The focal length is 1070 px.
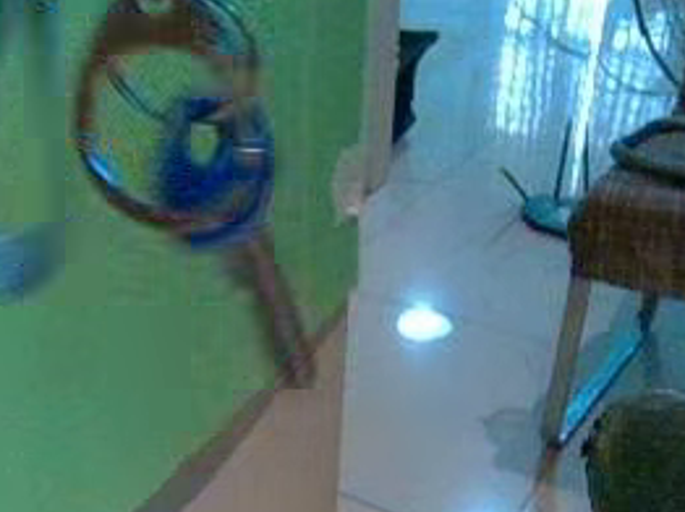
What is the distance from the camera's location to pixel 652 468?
9.4 centimetres

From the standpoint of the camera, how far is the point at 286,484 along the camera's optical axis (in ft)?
2.316

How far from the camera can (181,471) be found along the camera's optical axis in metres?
0.571

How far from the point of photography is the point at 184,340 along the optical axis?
0.518m

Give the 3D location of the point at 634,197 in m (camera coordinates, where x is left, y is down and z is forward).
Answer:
(-0.322, -0.063, 1.257)

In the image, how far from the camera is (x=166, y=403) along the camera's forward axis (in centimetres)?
51.5

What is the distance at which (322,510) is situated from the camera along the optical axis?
0.776 metres

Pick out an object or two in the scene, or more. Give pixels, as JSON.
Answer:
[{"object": "keys", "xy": [179, 152]}]

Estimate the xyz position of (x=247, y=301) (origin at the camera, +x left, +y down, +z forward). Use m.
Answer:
(0.052, 0.025, 0.569)

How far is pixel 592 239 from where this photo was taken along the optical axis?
1.304 metres

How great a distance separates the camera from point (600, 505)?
0.103 meters
